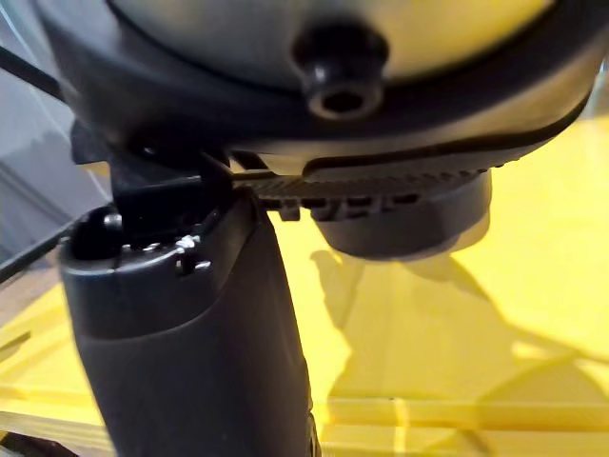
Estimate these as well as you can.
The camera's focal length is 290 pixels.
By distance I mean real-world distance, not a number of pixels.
Find the distance between the spot at (461, 158) and the spot at (485, 385). A rough figure will do. 4 inches
In this picture, how far from the camera is the spot at (22, 333)? A rough figure will do. 10 inches
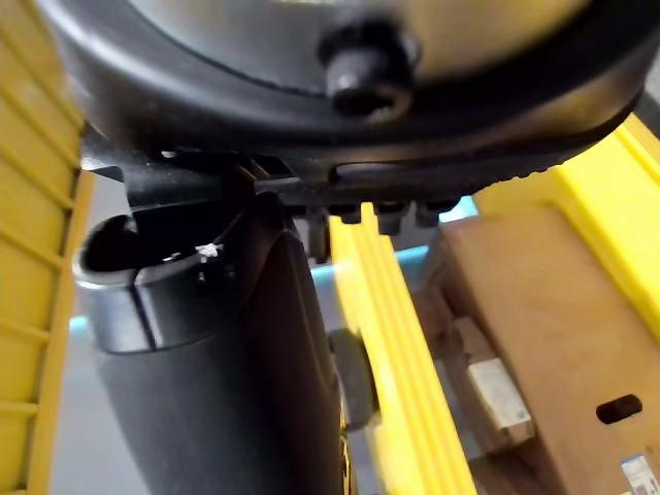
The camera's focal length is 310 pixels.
Find the distance between the spot at (150, 161) and the spot at (408, 187). A rough figure will do. 2 inches
In this picture, how far from the camera is the spot at (309, 366)? A rough figure will do. 3 inches
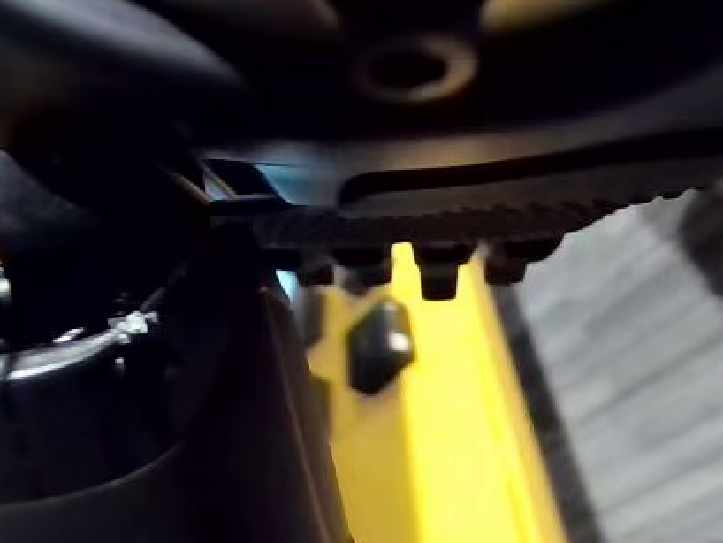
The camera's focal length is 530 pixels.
Find the distance between the spot at (209, 188) and the spot at (85, 409). A rough figure will do. 1 inch
In this picture, how far from the camera is the spot at (525, 2)? A rough figure will do. 2 inches
